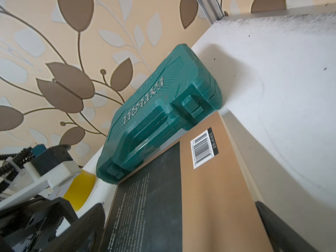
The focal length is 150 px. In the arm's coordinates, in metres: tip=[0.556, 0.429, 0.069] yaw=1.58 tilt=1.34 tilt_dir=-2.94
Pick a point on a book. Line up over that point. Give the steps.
Book: at (200, 181)
Where the gripper would land: (201, 224)
Offset right in the picture ≈ 0.002 m
Offset up in the picture ≈ 0.033 m
Picture right, in the arm's axes = (cos(yaw), sin(yaw)) = (cos(1.58), sin(1.58)) = (-0.009, 1.000)
Picture up, in the arm's axes = (-sin(yaw), cos(yaw)) = (-1.000, -0.009)
Move = offset right × picture right + offset up × picture up = 0.002 × (-0.009, 1.000) + 0.033 × (-1.000, -0.009) = (-0.033, 0.002) m
New position = tip + move = (0.556, 0.429) + (-0.033, 0.002) = (0.523, 0.431) m
Length of the move = √((-0.033)² + 0.002²) = 0.033 m
Already lined up (within 0.02 m)? 0.033 ≥ 0.02, so no
